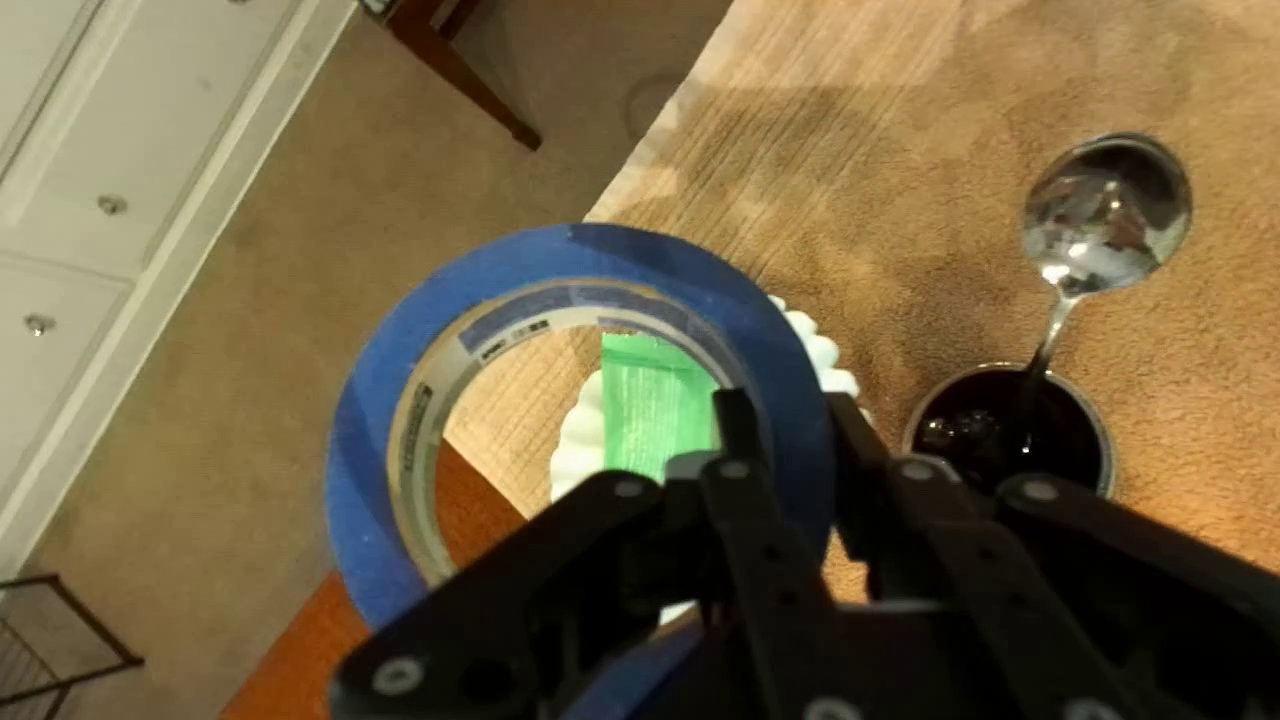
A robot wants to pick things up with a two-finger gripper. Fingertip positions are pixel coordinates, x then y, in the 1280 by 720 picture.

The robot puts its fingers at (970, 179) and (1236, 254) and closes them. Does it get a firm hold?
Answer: Yes

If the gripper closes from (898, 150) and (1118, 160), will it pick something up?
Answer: No

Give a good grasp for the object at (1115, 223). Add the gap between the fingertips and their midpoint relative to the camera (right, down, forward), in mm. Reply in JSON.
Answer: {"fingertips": [[1003, 171], [1177, 295]], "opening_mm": 64, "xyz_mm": [140, -42, 232]}

